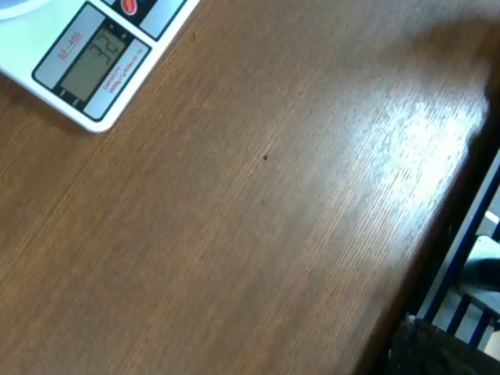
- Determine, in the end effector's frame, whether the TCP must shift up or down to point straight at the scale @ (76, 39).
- Up
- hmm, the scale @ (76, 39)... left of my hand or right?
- Left
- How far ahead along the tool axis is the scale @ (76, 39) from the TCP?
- About 9.8 in
